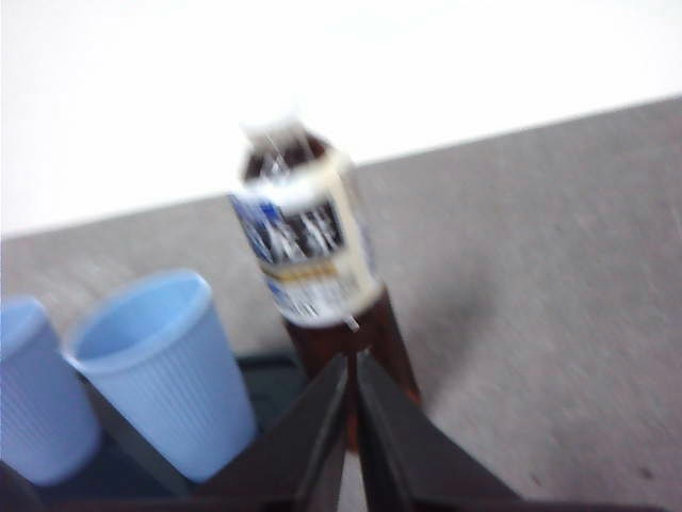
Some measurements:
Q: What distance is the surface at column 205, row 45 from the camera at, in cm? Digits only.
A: 67
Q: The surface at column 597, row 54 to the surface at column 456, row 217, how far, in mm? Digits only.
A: 303
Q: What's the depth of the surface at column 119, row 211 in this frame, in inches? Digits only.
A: 33
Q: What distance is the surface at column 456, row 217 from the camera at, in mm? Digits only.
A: 504
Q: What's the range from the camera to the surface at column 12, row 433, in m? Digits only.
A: 0.30
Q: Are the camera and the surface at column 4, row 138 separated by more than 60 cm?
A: Yes.
